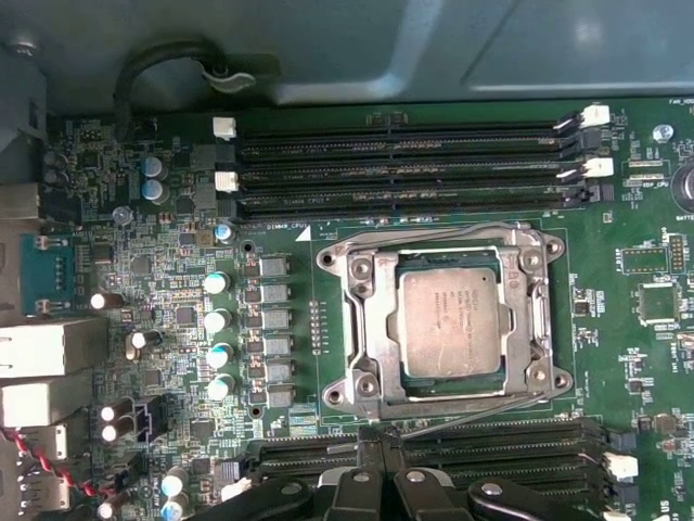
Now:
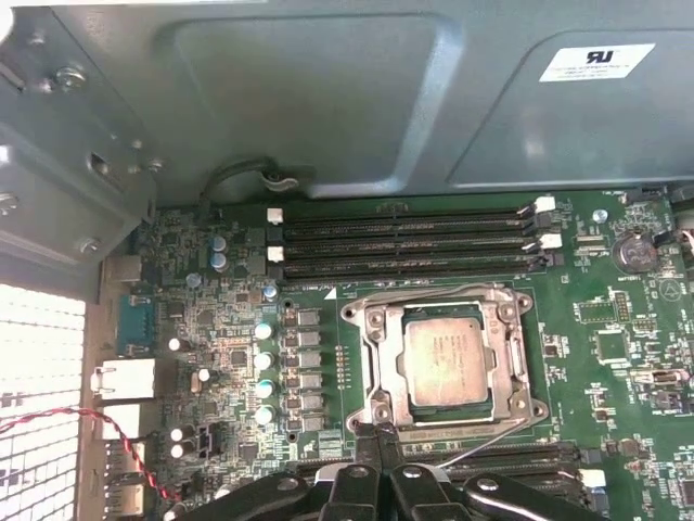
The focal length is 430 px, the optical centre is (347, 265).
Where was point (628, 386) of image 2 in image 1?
[672, 352]
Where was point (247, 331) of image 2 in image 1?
[196, 282]
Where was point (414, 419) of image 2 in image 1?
[407, 393]
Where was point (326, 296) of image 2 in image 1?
[298, 238]
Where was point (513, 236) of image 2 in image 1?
[546, 159]
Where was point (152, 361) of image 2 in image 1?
[60, 329]
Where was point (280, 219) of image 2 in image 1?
[232, 133]
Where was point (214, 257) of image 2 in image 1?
[146, 185]
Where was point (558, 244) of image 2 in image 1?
[609, 172]
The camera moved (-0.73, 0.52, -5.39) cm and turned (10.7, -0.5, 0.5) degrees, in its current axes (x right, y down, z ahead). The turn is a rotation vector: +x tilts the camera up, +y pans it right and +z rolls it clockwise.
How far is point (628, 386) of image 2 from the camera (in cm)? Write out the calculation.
Match in image 1: (672, 352)
Lens distortion: small
Without the rotation = (672, 352) rotated by (-10.7, 0.5, -0.5) degrees = (698, 438)
Disparity in x = 698 - 628 = 70 px
Pixels from centre = 698 - 347 = 351 px
Depth = (focal length * move right - pixels from centre * move ahead) / disparity = (430 * (-0.73) - 351 * (-5.39)) / 70 = (-313.9 - (-1891.89)) / 70 = 1577.99 / 70 = 22.5 cm
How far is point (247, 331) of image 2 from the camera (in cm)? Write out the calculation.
Match in image 1: (196, 282)
Lens distortion: small
Without the rotation = (196, 282) rotated by (-10.7, 0.5, -0.5) degrees = (197, 365)
Disparity in x = 197 - 247 = -50 px
Pixels from centre = 197 - 347 = -150 px
Depth = (focal length * move right - pixels from centre * move ahead) / disparity = (430 * (-0.73) - (-150) * (-5.39)) / (-50) = (-313.9 - 808.5) / (-50) = -1122.4 / (-50) = 22.4 cm
